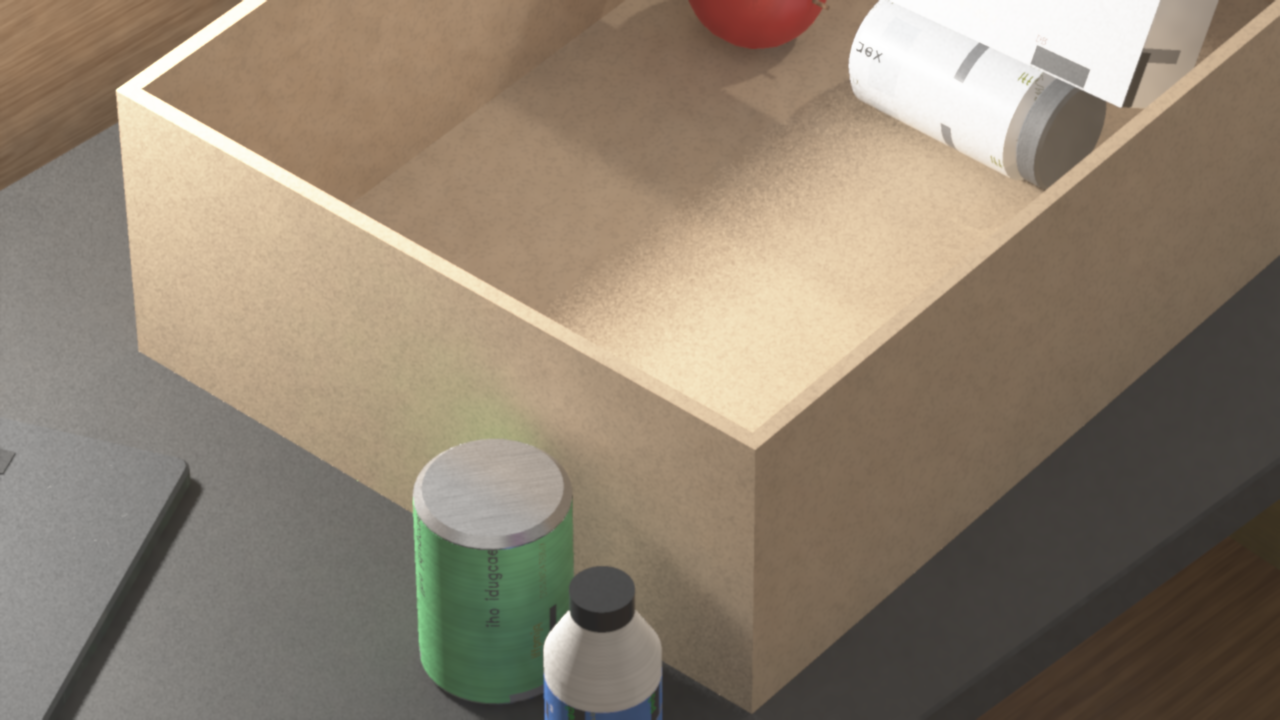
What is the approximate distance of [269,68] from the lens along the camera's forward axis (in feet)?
9.294

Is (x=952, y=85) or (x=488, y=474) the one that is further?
(x=952, y=85)

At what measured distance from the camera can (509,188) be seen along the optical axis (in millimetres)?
2955

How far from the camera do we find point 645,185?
2.956 metres

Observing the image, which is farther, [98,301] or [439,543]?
[98,301]

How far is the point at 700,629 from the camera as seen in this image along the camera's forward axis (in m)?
2.666

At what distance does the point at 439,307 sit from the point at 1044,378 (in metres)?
0.309

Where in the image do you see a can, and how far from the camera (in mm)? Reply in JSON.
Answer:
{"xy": [491, 567], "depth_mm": 2614}

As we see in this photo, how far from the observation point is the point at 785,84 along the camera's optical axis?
3017 millimetres

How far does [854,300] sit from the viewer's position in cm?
288.8

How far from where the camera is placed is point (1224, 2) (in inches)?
120.77

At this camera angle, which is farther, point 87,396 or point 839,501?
point 87,396

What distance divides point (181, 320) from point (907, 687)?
1.374 feet

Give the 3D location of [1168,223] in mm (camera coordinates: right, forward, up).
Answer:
(261, 2797, 67)

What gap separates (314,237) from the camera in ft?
8.879

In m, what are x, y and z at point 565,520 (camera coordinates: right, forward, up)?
(-0.034, 2.625, -0.074)

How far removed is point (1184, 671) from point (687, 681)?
91.1 cm

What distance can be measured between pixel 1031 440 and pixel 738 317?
0.597 feet
